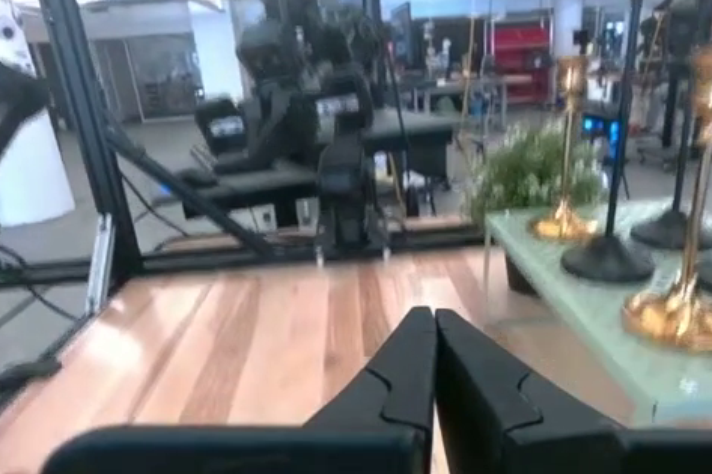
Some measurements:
To line up with the gold holder @ (681,310), the gripper must shift right.
Ignoring sideways offset, the gold holder @ (681,310) is ahead of the fingertips along the gripper's axis by 160 mm.
